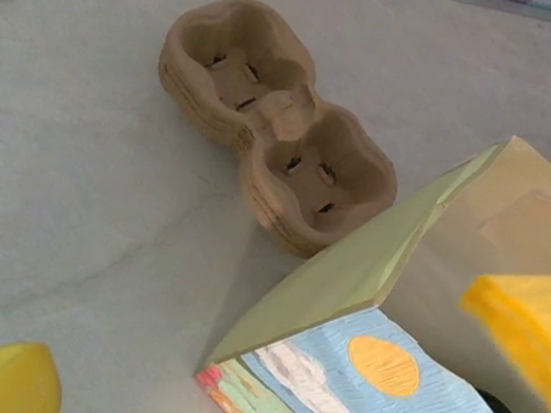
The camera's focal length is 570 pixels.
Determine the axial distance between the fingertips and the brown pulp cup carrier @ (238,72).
39.6 cm

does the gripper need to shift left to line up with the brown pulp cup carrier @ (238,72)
yes

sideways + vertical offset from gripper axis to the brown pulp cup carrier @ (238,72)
left 8.4 cm, down 7.0 cm

